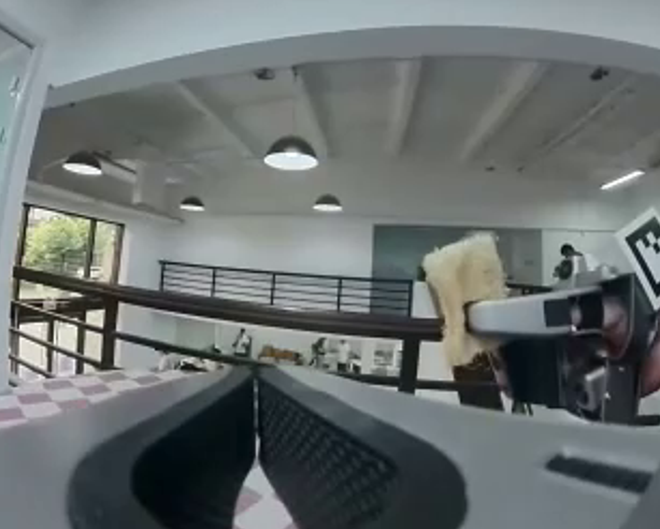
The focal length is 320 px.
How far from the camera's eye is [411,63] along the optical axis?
3073 mm

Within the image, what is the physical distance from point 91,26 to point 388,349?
543.6 cm

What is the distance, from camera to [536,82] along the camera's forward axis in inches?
118.28

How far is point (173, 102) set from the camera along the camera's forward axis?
344.4cm

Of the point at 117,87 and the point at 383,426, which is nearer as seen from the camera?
the point at 383,426

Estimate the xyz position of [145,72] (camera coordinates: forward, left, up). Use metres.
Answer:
(1.258, 0.895, 0.959)

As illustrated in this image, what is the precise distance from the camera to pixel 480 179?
5703 mm

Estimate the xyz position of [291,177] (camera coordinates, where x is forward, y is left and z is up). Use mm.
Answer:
(5700, 670, 1573)

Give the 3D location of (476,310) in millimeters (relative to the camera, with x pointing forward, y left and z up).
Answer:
(243, -109, -35)

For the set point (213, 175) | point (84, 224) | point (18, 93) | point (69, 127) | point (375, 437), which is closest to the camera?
point (375, 437)

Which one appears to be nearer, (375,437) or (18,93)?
(375,437)

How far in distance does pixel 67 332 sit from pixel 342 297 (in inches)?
188.37

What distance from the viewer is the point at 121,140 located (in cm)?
413.9

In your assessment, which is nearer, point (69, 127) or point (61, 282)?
point (61, 282)

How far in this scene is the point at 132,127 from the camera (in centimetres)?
396.1

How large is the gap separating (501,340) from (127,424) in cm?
24.7

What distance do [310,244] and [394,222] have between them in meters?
1.57

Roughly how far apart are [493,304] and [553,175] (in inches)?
267.85

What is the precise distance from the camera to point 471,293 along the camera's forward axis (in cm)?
25.8

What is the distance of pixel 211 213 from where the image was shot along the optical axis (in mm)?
5881

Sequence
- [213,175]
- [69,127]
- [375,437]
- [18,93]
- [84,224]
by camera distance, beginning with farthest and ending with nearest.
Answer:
[213,175], [84,224], [69,127], [18,93], [375,437]

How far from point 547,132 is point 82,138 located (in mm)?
6730

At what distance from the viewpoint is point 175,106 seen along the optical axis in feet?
11.68
